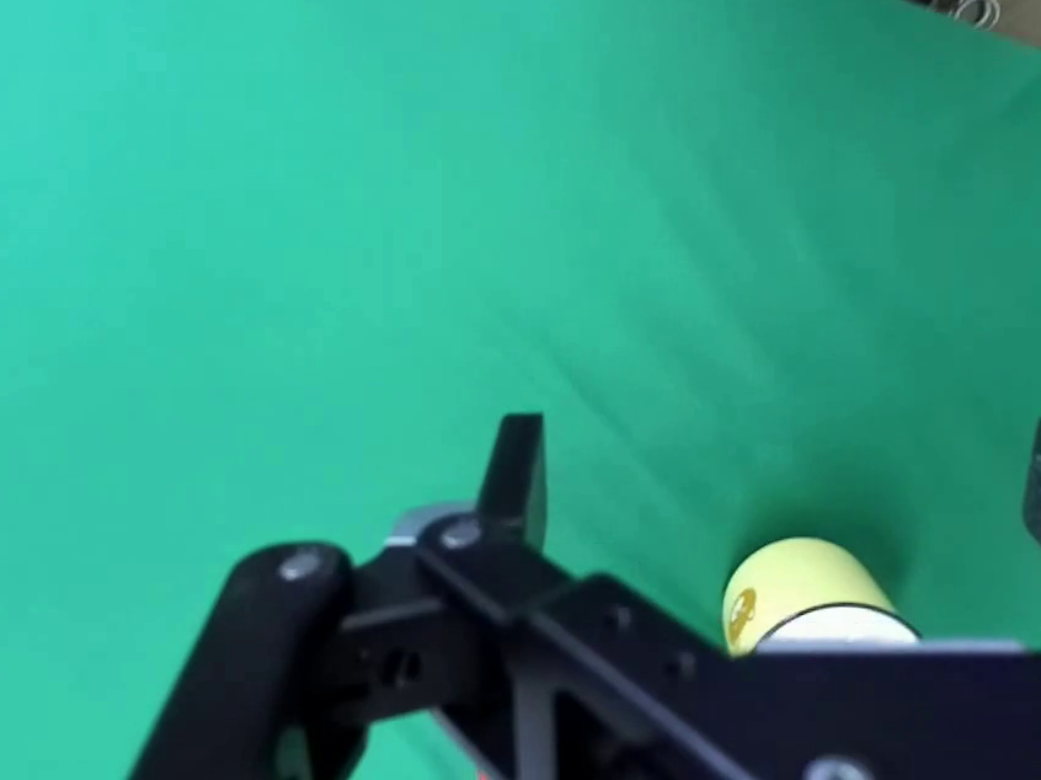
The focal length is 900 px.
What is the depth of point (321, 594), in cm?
10.2
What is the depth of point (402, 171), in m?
0.45
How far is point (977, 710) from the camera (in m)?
0.09
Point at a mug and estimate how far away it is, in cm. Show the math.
Pixel: (804, 583)
Edge pixels: (723, 599), (880, 587)
Span in the image = sqrt((880 - 723)**2 + (599 - 587)**2) = 157 px
Physical span ~ 8.3 cm
Distance = focal length * physical span / span in the image = 900 * 8.3 / 157 = 47.6 cm
